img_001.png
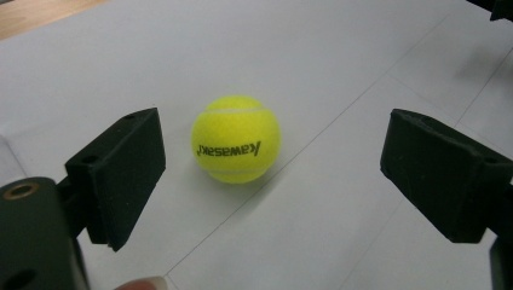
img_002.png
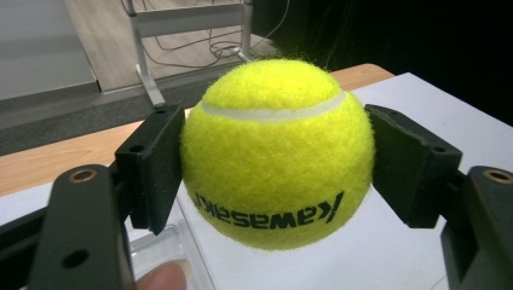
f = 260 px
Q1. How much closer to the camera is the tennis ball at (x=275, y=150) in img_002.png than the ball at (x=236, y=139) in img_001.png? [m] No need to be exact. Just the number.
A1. 0.09

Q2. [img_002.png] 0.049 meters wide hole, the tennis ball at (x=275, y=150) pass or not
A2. Nope.

